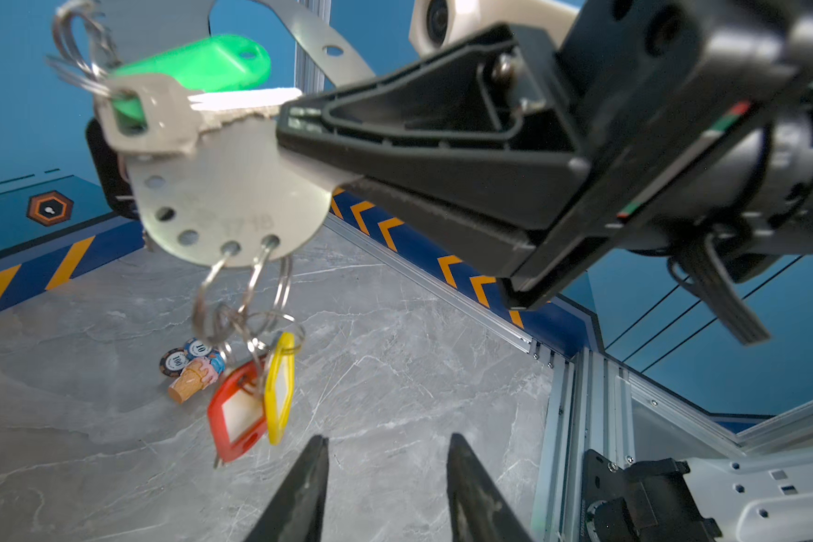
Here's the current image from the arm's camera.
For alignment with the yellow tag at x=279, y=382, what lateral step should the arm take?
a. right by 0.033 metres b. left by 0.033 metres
b
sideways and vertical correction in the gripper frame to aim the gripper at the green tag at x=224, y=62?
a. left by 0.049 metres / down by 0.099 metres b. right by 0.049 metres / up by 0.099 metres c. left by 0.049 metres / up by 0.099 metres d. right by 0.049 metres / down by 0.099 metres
c
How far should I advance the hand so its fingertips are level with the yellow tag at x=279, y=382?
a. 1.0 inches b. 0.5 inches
b
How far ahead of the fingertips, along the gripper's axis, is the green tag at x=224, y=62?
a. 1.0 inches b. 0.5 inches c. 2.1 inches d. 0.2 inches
c
